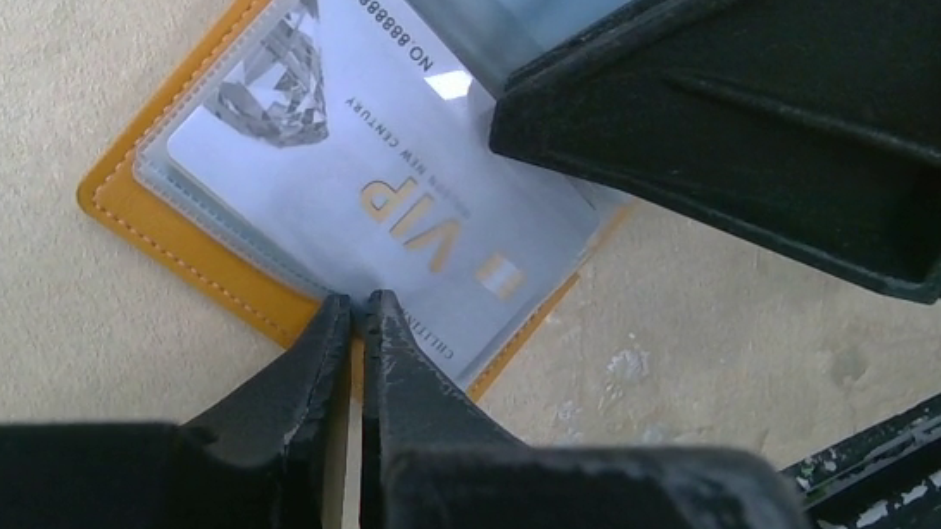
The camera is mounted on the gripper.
Q1. Give the distance from the end effector fingertips to the pale credit card at (342, 133). (in inches)
A1. 1.5 in

Q2. The gripper tips — how far from the card holder at (311, 159)? (in inches)
A2. 1.4 in

